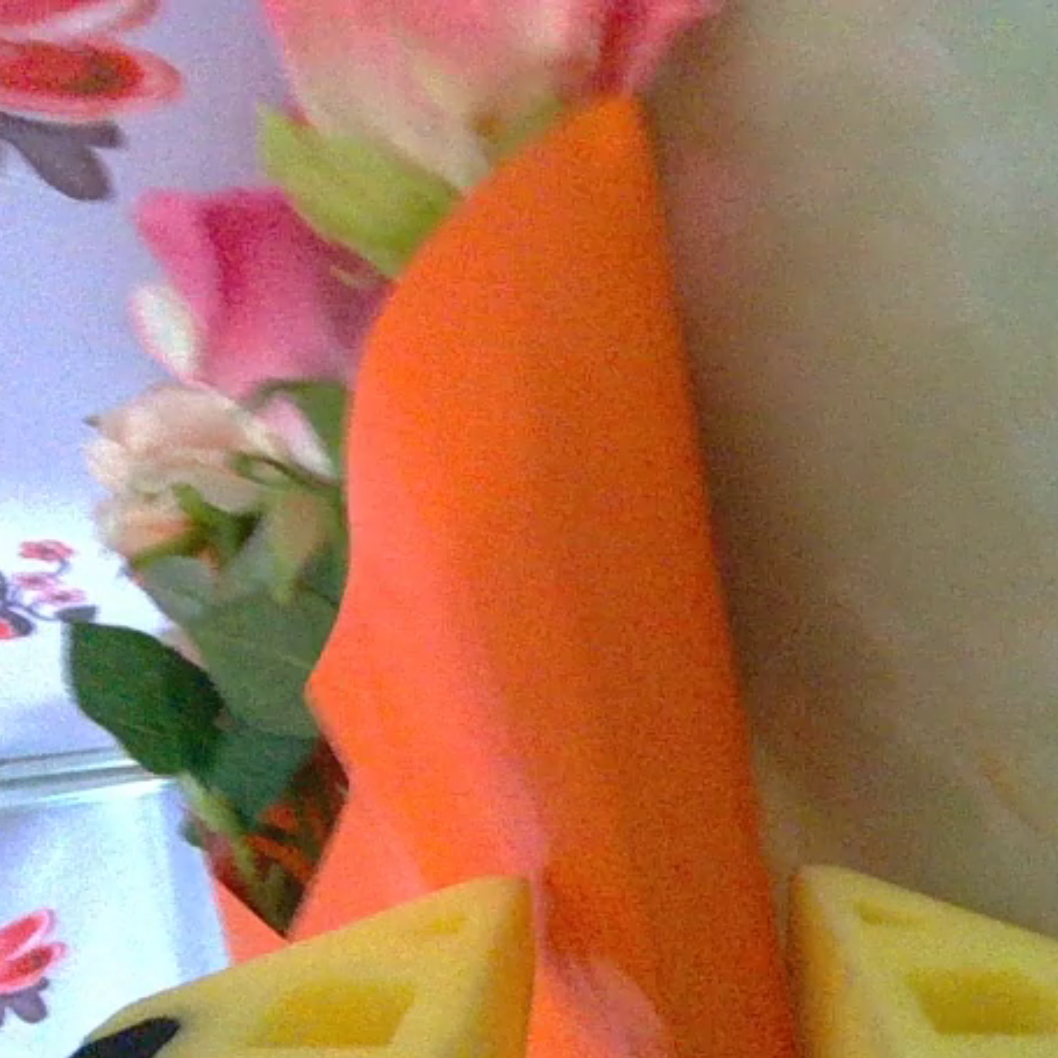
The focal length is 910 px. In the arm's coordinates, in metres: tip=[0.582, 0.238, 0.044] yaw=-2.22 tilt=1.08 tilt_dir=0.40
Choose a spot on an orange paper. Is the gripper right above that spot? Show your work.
Orange paper: pixel (526, 696)
Spot straight below the gripper: (660, 914)
Gap right in the image ≈ -0.006 m
Gap up in the image ≈ 0.023 m
Image right, in the arm's axes = (cos(yaw), sin(yaw)) = (cos(-2.22), sin(-2.22)) = (-0.605, -0.797)
Image up, in the arm's axes = (-sin(yaw), cos(yaw)) = (0.797, -0.605)
Move = gap right · image right + gap up · image up = -0.006 · (-0.605, -0.797) + 0.023 · (0.797, -0.605) = (0.022, -0.009) m
New position = tip + move = (0.582, 0.238) + (0.022, -0.009) = (0.604, 0.229) m
Length of the move = √(0.022² + (-0.009)²) = 0.024 m
Lined up (within 0.02 m)? 0.024 ≥ 0.02, so no
